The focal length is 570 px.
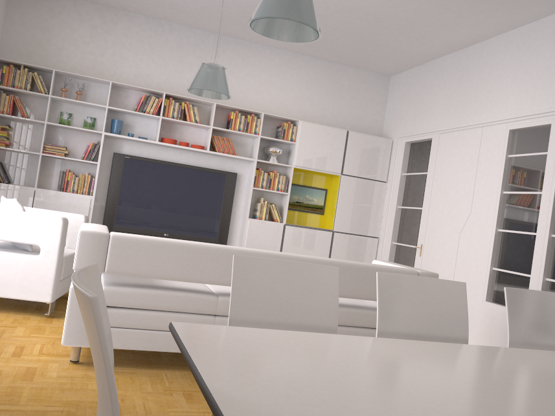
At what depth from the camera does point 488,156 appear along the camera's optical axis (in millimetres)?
6288

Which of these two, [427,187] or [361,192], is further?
[361,192]

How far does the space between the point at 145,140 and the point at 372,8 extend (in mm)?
3256

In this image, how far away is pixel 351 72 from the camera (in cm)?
865

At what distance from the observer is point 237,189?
318 inches

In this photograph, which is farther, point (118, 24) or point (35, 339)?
point (118, 24)

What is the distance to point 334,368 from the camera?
61.3 inches

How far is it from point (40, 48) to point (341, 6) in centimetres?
386

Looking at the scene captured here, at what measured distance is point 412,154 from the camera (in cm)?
839

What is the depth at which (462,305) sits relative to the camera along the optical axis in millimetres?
2648

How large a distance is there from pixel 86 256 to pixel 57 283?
146cm

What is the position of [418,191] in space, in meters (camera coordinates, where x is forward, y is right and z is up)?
(8.44, 2.08, 0.24)

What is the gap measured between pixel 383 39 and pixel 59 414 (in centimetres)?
585

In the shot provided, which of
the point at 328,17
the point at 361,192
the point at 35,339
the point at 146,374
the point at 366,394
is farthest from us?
the point at 361,192

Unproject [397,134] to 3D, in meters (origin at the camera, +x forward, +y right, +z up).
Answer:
(8.36, 1.77, 1.07)

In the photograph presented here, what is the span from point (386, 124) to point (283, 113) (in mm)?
1630

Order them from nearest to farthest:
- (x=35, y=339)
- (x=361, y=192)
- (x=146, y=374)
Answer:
(x=146, y=374), (x=35, y=339), (x=361, y=192)

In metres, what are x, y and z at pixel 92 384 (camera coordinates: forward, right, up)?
(3.33, -1.05, -1.01)

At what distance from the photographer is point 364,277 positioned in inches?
164

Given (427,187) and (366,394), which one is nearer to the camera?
(366,394)

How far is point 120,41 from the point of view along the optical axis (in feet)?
25.1

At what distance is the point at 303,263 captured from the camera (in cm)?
248

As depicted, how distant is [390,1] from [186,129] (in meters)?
3.26
